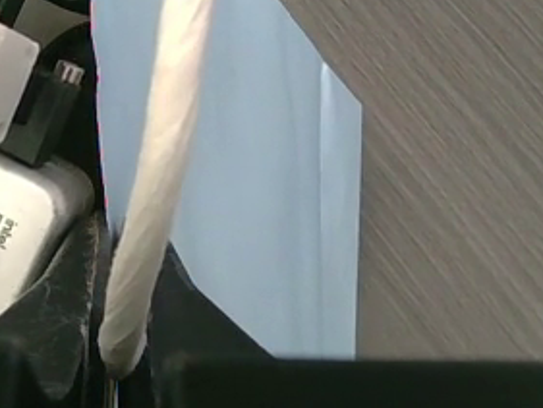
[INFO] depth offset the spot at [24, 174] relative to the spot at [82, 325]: 1.4 in.
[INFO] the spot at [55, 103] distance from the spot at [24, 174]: 0.6 in.
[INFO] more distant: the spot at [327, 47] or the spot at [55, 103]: The spot at [327, 47].
